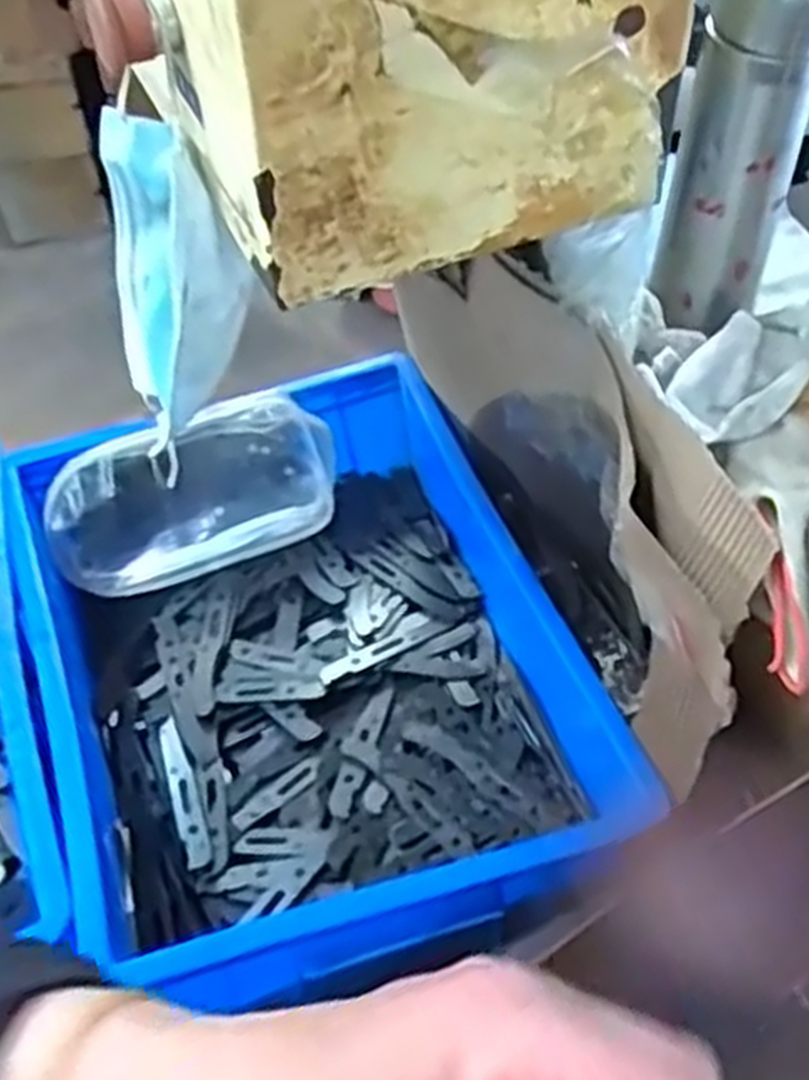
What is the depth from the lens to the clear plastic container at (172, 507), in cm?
78.5
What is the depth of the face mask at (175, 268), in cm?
54.2
